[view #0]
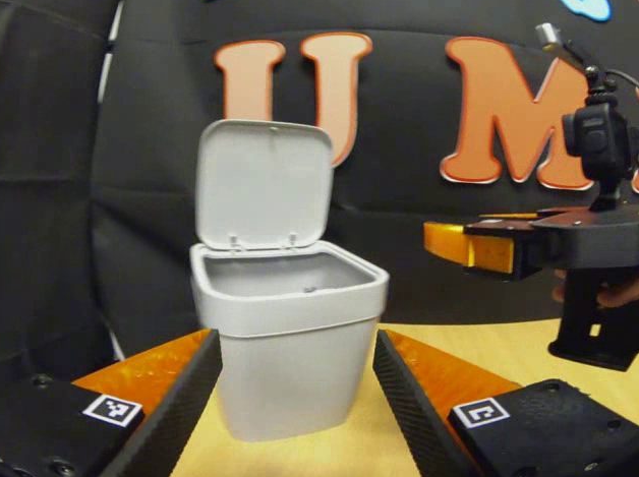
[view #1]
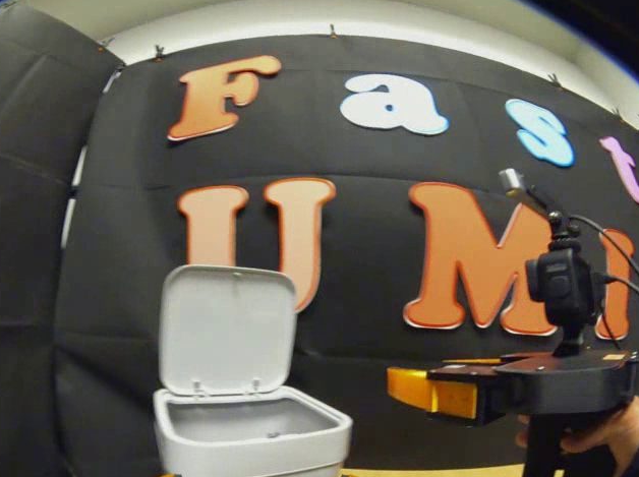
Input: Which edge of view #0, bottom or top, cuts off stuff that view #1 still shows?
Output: top
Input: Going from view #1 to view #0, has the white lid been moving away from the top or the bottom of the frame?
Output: the bottom
